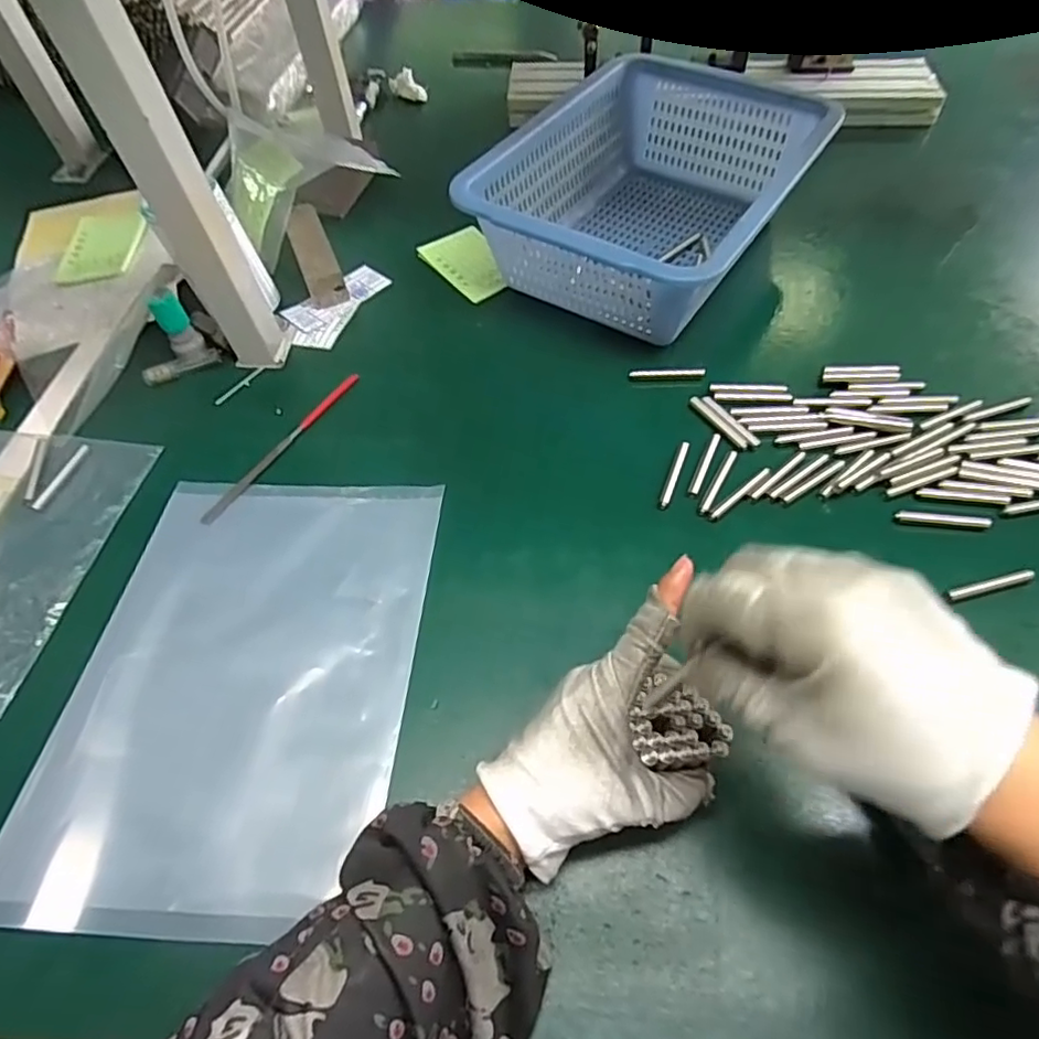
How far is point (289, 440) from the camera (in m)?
0.472
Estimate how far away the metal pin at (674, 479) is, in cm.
44.4
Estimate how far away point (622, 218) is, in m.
0.512
